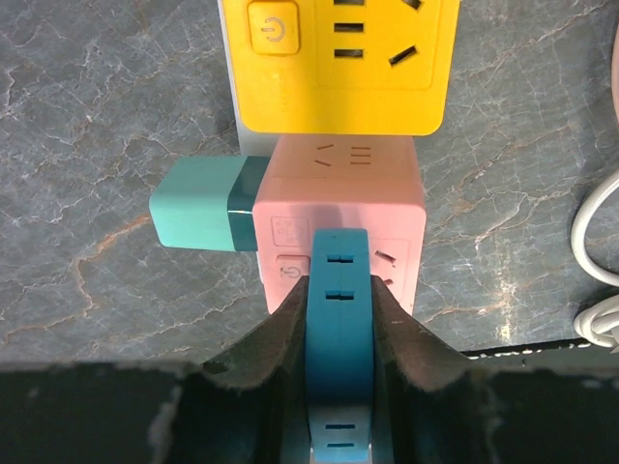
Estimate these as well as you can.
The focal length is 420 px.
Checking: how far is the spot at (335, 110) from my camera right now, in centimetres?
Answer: 11.8 centimetres.
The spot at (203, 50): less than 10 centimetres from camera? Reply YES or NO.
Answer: NO.
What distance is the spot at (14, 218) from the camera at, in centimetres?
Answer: 27.6 centimetres.
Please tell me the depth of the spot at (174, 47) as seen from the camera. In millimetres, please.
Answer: 200 millimetres.
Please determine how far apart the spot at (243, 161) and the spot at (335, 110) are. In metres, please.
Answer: 0.076 metres.
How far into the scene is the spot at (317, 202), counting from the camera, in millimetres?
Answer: 138 millimetres.
